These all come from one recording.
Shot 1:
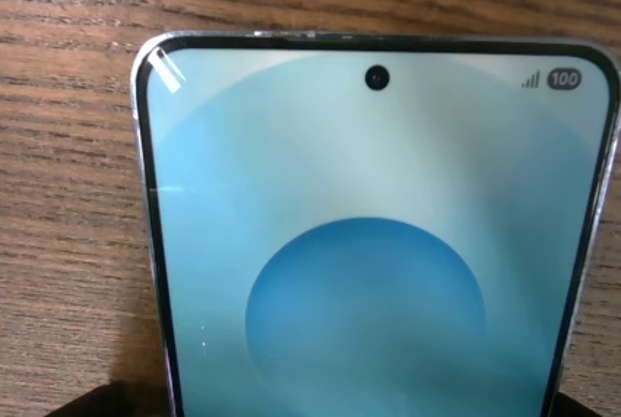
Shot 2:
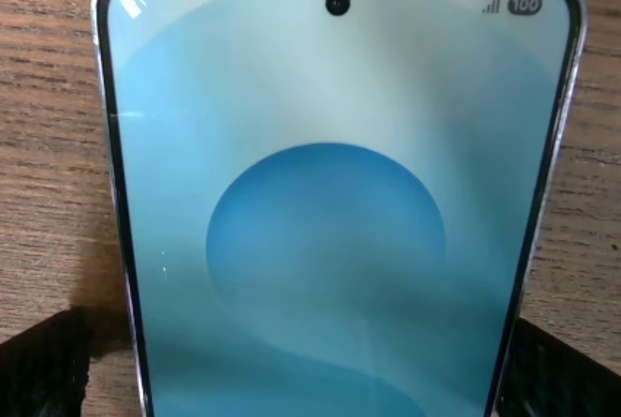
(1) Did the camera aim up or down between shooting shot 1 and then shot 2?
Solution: down
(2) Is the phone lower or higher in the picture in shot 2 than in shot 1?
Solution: higher
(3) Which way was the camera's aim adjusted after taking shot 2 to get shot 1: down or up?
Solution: up
